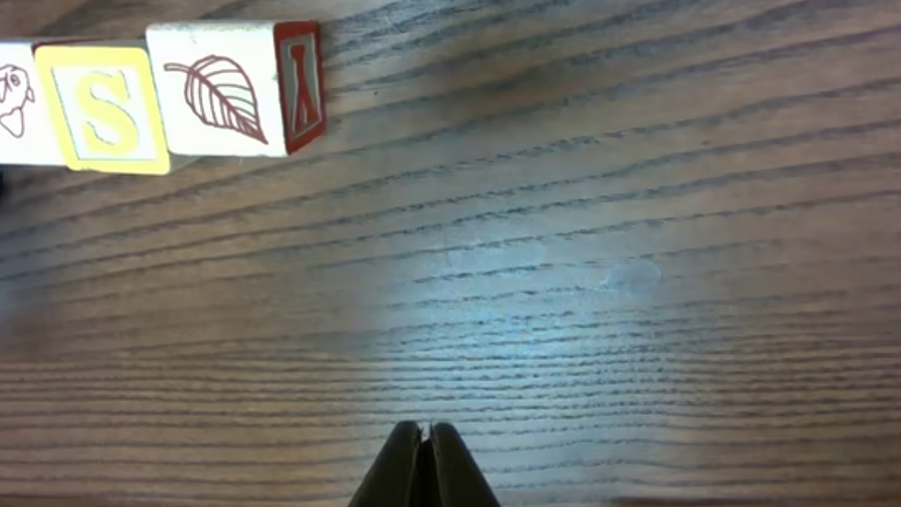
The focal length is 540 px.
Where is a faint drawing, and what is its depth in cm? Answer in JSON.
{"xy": [219, 90], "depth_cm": 12.2}
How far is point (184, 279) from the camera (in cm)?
18.3
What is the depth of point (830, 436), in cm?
16.7
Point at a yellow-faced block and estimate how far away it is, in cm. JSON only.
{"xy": [98, 85], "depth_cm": 12.5}
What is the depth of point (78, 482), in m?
0.238
